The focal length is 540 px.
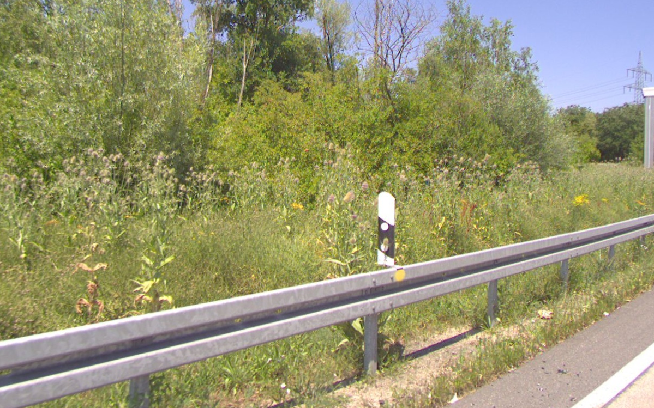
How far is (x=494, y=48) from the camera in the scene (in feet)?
111

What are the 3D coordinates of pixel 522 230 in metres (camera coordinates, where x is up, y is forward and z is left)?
(-0.43, 10.14, -3.39)

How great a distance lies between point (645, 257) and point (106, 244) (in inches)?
305

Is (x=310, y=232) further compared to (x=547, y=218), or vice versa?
(x=547, y=218)

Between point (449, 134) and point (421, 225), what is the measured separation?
1670cm

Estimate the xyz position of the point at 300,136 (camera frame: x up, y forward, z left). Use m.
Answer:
(2.00, 16.65, 0.84)

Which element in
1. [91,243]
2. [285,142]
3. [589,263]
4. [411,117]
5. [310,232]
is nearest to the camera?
[91,243]

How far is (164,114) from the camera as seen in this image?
11213mm

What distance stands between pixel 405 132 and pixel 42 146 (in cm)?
1516

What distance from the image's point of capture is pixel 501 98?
25771 mm

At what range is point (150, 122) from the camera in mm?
9905

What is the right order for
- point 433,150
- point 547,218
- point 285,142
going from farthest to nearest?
point 433,150 > point 285,142 > point 547,218

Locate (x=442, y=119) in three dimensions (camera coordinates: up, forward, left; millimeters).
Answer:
(3602, 24433, -4989)

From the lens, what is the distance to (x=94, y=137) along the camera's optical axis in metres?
9.51

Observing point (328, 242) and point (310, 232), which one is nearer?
point (310, 232)

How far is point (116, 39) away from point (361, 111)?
10.6 m

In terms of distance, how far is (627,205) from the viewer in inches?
639

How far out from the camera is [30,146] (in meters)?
9.88

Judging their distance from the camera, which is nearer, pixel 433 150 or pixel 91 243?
pixel 91 243

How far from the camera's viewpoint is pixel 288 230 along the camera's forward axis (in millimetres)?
7472

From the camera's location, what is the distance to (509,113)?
25425mm

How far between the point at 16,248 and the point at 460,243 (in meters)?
6.00

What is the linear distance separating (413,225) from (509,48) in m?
28.5
